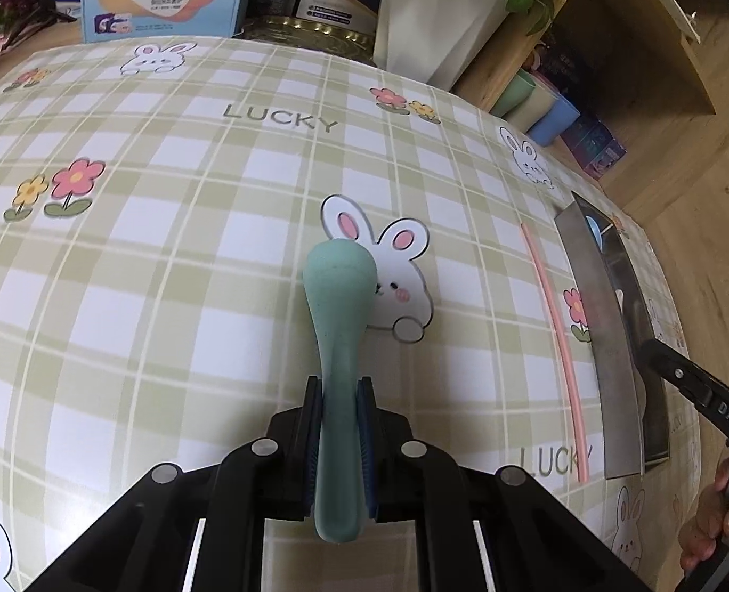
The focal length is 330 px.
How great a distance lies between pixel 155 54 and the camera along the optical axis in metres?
0.230

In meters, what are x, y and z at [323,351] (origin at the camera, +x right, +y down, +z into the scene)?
(-0.016, 0.023, 0.132)

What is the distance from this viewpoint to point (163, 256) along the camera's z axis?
0.478 ft

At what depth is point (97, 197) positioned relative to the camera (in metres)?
0.143

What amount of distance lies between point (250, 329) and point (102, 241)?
100 mm

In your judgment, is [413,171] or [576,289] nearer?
[413,171]

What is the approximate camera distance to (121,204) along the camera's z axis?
0.147 metres

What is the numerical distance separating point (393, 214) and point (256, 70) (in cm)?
21.5

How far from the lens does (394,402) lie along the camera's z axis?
157 millimetres

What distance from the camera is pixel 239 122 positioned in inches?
8.29

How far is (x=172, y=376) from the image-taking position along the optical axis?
0.404 ft

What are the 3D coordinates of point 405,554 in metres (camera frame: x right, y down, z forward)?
(0.023, 0.124, 0.121)

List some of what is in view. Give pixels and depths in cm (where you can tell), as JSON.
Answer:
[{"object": "gold tin", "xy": [308, 31], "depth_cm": 41.8}, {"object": "table", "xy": [180, 277], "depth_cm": 14.5}, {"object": "white planter", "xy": [434, 21]}, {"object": "checked tablecloth", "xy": [137, 277], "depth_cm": 13.5}]

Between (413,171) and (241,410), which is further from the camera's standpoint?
(413,171)

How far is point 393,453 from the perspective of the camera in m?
0.077

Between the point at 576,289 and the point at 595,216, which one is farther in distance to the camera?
the point at 595,216

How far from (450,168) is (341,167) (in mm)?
111

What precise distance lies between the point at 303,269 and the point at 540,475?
194 millimetres
